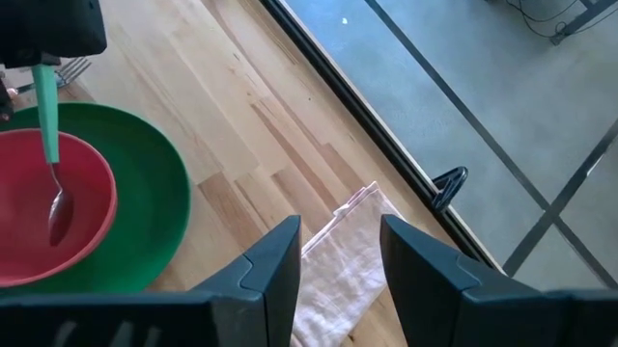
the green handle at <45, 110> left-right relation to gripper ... Left
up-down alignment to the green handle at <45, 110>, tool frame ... Up: 9 mm
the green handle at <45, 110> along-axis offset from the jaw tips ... 206 mm
